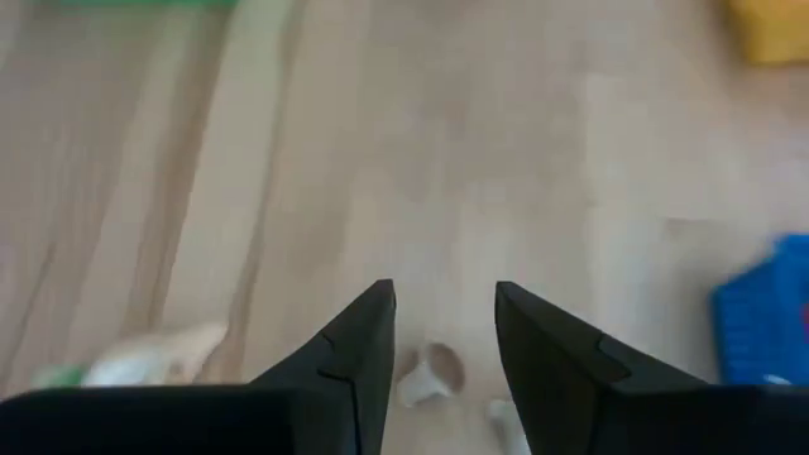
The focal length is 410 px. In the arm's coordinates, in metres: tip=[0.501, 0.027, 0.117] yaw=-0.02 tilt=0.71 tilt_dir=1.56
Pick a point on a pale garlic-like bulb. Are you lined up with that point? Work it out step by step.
Pale garlic-like bulb: pixel (427, 377)
Going straight down, the gripper lands at: (429, 338)
Gap right in the image ≈ -0.002 m
Gap up in the image ≈ -0.019 m
Image right, in the arm's axes = (cos(yaw), sin(yaw)) = (cos(-0.02), sin(-0.02)) = (1.000, -0.020)
Image up, in the arm's axes = (-sin(yaw), cos(yaw)) = (0.020, 1.000)
Move = gap right × image right + gap up × image up = -0.002 × (1.000, -0.020) + (-0.019) × (0.020, 1.000) = (-0.002, -0.019) m
Goal = tip + move = (0.501, 0.027) + (-0.002, -0.019) = (0.499, 0.008) m
Distance to move = √((-0.002)² + (-0.019)²) = 0.019 m
Lined up (within 0.02 m)? 0.019 < 0.02, so yes
